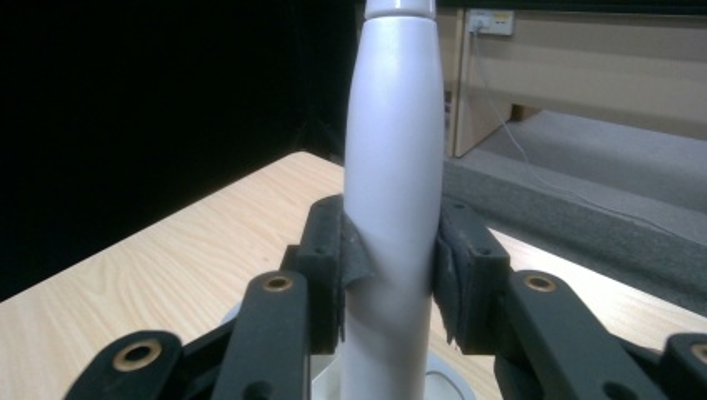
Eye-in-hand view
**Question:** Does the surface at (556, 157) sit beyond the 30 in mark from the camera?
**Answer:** Yes.

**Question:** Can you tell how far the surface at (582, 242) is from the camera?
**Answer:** 45.6 in.

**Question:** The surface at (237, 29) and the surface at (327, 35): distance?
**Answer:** 13.1 in.

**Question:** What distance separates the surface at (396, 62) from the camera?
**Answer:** 3.2 in.

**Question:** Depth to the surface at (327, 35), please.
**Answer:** 47.3 in.

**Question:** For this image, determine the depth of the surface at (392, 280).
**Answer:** 3.5 in.

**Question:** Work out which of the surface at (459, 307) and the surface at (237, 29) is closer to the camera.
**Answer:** The surface at (459, 307).

